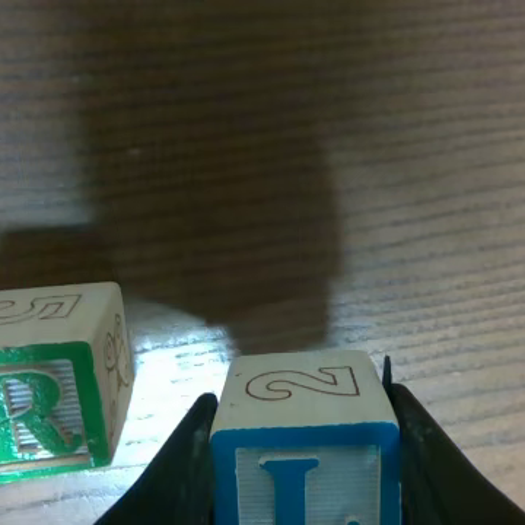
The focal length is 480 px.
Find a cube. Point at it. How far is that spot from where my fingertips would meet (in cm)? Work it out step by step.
Where the fingertips would meet: at (291, 434), depth ≈ 9.5 cm
Cube: at (305, 436), depth ≈ 7.2 cm
Forward = object depth − fingertip depth = 7.2 − 9.5 = -2.3 cm
Right of the fingertips ≈ 0.2 cm
Down from the fingertips ≈ -0.8 cm
Straight-line distance = √(forward² + right² + down²) = √((-2.3)² + 0.2² + (-0.8)²) = 2.4 cm
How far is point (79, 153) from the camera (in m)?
0.101
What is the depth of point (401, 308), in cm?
12.6
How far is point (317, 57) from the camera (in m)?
0.104
